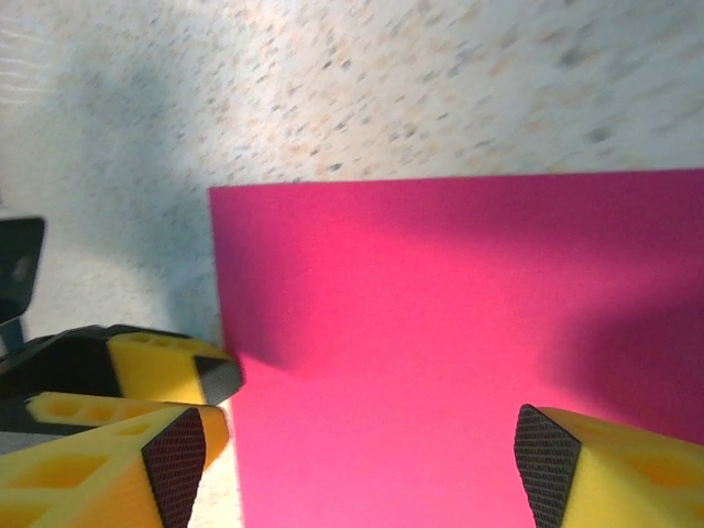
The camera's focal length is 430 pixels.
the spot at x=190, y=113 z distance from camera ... 0.200 meters
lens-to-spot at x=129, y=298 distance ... 0.295 meters
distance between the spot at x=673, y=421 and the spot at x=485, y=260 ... 0.053 meters
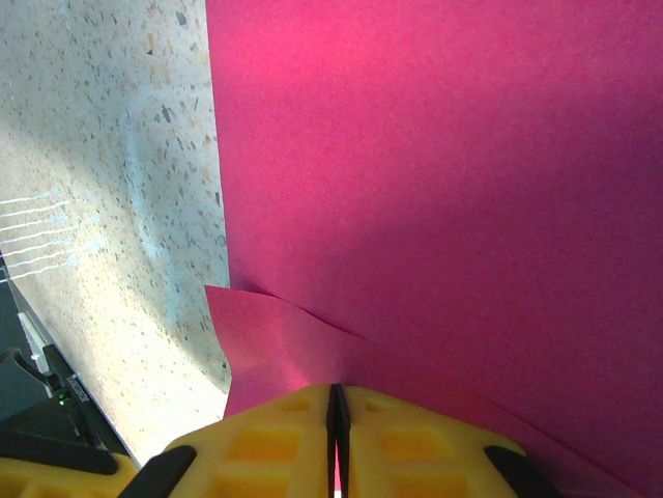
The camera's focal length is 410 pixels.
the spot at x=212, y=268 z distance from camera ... 0.120 meters
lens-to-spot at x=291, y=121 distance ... 0.078 meters
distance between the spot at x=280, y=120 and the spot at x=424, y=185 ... 0.034 meters
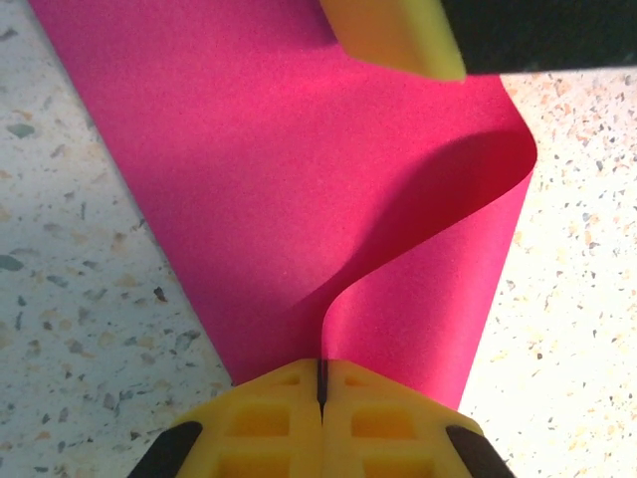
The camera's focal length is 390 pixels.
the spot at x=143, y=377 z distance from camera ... 0.086 meters
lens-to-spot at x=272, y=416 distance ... 0.070 meters
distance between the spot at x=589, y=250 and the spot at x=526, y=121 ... 0.046 meters
